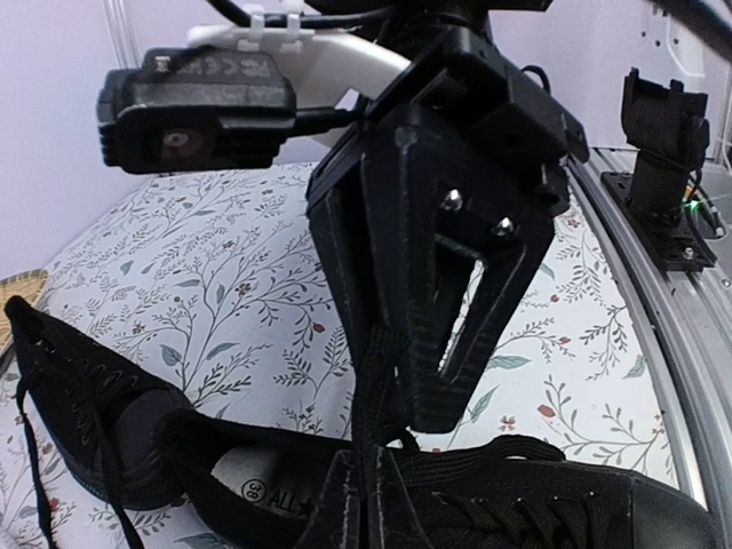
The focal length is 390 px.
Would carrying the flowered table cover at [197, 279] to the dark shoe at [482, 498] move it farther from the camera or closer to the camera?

closer

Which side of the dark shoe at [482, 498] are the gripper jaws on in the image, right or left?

left

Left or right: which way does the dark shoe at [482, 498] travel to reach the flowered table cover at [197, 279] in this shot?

left

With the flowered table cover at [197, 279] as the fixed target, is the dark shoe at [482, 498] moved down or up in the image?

up

